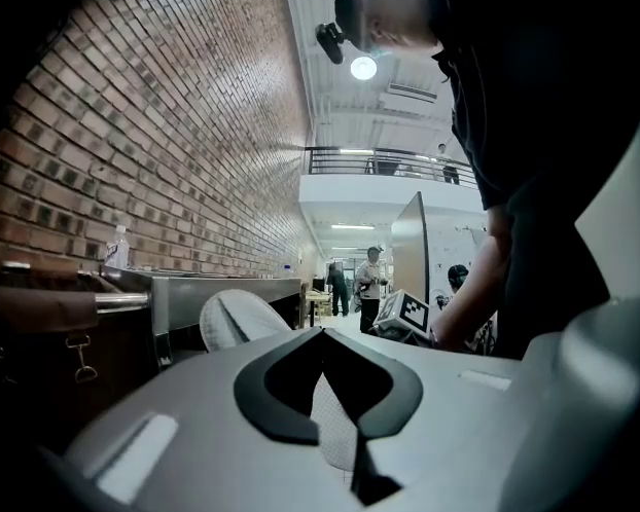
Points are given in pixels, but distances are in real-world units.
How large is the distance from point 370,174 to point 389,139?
8.631 ft

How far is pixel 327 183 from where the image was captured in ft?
9.020

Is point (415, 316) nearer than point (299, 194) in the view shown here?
Yes

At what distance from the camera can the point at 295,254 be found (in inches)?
109.57

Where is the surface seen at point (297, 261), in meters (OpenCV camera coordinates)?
(-0.422, 0.108, 2.934)

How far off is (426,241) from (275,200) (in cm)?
159.4

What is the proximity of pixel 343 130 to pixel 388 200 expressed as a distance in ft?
9.737

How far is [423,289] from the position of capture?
106.8 cm

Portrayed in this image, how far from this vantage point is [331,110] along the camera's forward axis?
10.718ft

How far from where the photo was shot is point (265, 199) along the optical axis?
147.9cm

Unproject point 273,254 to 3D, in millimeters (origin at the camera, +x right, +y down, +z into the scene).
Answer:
(-545, -18, 1767)

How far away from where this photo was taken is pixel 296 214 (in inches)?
107.10

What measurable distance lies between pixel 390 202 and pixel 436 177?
1516 mm

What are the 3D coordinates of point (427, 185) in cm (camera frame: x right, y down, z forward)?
(212.9, -139.7, 255.9)

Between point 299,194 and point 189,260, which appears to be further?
point 299,194

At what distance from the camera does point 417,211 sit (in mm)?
1182

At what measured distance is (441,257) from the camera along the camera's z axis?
1.780 metres

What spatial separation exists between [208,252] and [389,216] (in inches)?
134.72

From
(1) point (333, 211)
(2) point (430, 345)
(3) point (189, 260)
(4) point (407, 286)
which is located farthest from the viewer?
(1) point (333, 211)

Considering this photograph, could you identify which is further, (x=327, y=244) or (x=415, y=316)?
(x=327, y=244)

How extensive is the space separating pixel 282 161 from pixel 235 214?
4.103 feet

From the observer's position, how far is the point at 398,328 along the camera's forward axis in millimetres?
210

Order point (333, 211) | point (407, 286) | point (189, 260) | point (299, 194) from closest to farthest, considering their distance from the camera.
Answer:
point (189, 260) → point (407, 286) → point (299, 194) → point (333, 211)
